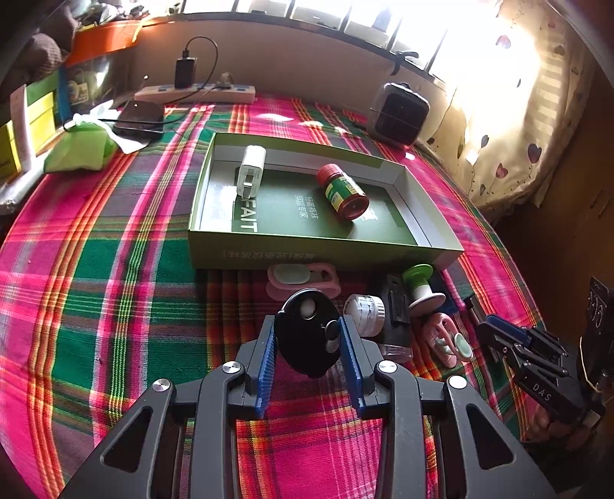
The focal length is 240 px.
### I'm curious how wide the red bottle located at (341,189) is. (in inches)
1.2 inches

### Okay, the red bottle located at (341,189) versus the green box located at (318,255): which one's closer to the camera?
the green box

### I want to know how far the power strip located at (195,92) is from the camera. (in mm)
329 millimeters

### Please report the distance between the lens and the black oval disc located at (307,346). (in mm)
107 millimeters

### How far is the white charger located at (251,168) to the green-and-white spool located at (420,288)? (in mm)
166 millimeters

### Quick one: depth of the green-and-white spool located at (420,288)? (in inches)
6.6 inches

